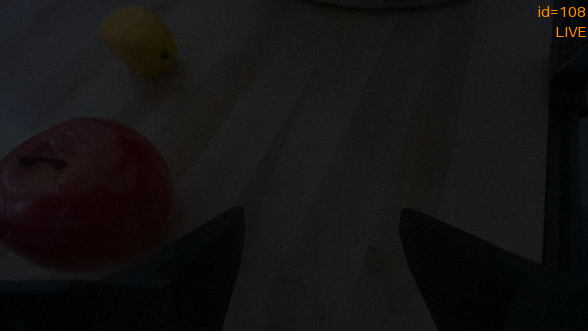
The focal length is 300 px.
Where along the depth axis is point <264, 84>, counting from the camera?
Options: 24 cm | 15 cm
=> 24 cm
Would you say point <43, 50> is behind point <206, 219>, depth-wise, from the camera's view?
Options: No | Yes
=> Yes
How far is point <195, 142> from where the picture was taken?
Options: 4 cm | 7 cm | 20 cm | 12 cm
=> 20 cm
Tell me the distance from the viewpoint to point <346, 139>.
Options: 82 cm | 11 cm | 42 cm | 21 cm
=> 21 cm
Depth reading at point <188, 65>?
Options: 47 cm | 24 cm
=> 24 cm
